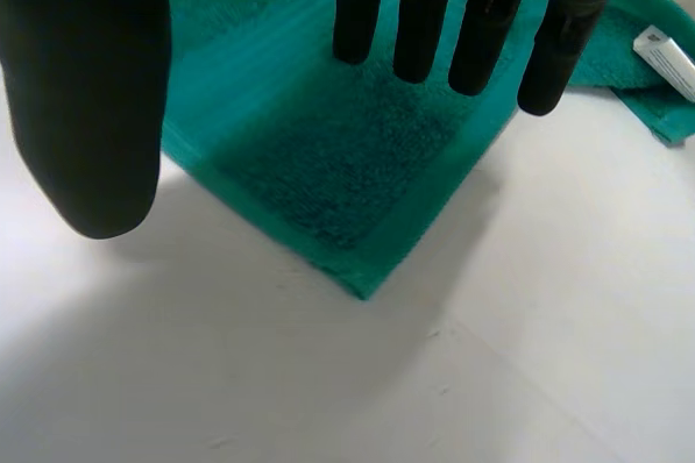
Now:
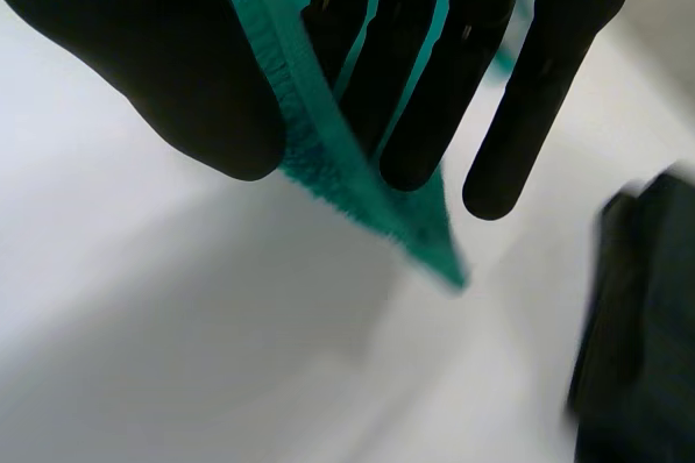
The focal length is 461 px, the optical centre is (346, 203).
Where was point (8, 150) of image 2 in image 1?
[43, 347]
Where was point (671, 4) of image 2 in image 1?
out of view
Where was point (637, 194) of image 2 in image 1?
out of view
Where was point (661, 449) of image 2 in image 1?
out of view
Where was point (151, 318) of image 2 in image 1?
out of view
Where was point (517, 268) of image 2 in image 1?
out of view
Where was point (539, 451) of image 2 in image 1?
out of view
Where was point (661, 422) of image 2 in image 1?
out of view
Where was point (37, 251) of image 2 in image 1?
out of view
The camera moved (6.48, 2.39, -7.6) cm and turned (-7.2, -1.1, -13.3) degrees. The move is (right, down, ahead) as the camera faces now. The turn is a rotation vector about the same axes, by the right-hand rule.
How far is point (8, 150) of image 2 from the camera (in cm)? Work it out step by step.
Match in image 1: (43, 347)
Lens distortion: small
With the camera's turn undone = (43, 347) rotated by (7.2, 1.1, 13.3) degrees = (44, 215)
Disparity in y = 215 − 150 = 65 px
Pixels from centre = 215 − 203 = 12 px
Depth = (focal length × move down − pixels from centre × move ahead) / disparity = (461 × 2.39 − 12 × (-7.6)) / 65 = (1101.79 − (-91.2)) / 65 = 1192.99 / 65 = 18.4 cm
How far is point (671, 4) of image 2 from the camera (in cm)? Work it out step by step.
Match in image 1: out of view, so can't triangulate
Depth by eye ≈ 51.3 cm
